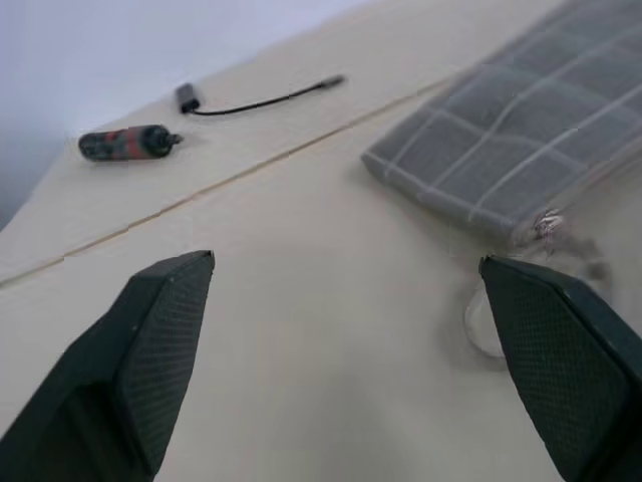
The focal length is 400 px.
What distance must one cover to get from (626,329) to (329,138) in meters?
0.237

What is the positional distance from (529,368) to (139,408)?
0.239 ft

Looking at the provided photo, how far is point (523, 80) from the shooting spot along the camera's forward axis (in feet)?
0.709

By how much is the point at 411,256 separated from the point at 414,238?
0.012 metres

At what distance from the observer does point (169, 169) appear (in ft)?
1.067

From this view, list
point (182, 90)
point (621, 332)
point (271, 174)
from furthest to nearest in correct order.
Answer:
point (182, 90) → point (271, 174) → point (621, 332)

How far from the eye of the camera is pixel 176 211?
277mm

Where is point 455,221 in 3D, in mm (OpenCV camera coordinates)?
(64, -10, 185)

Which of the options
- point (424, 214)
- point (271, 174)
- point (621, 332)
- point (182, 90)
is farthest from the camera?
point (182, 90)

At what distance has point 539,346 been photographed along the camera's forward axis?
0.076 metres

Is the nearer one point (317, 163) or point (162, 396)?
point (162, 396)

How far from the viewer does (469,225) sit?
17.8 cm

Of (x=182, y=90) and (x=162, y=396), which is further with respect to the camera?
(x=182, y=90)

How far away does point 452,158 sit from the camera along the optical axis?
0.662 ft

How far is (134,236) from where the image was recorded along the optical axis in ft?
0.886

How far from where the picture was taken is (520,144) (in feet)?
0.619

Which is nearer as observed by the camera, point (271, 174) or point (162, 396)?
point (162, 396)

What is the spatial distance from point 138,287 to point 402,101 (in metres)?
0.251

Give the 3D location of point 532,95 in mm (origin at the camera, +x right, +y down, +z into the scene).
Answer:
(111, -77, 205)

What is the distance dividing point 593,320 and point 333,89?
30.2 centimetres

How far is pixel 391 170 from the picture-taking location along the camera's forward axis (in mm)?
217

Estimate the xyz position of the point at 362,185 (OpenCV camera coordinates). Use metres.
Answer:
(0.025, -0.033, 0.232)
